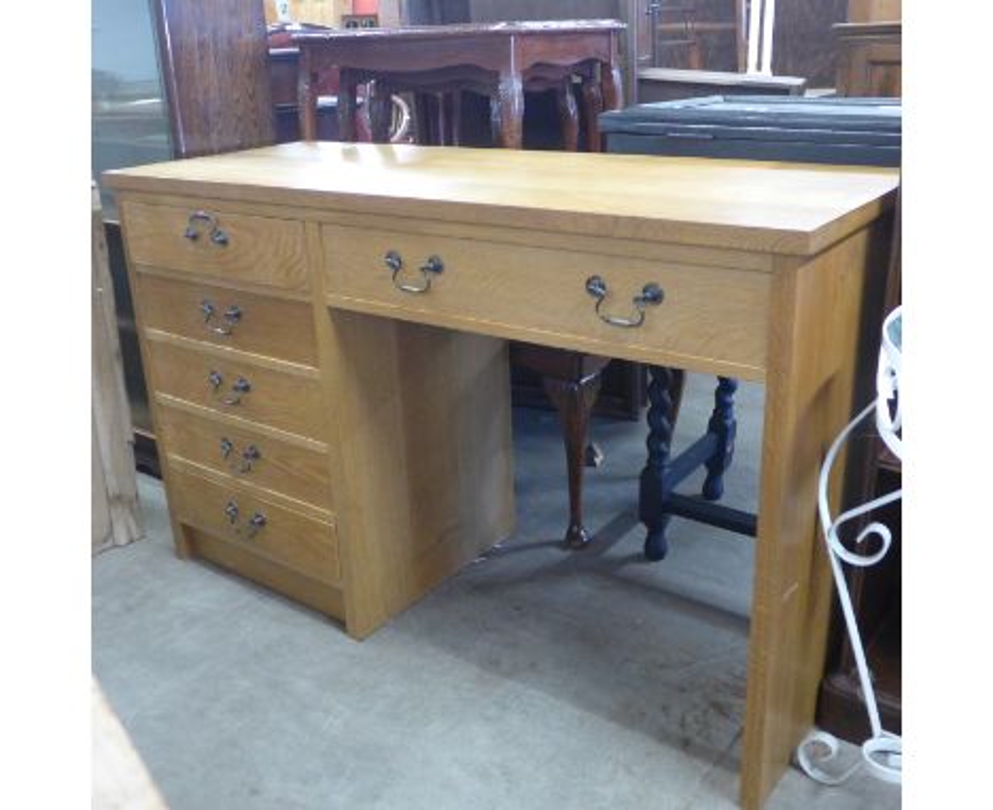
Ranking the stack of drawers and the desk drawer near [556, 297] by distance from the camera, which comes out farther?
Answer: The stack of drawers.
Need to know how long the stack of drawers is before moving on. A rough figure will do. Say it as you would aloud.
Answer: Two feet.
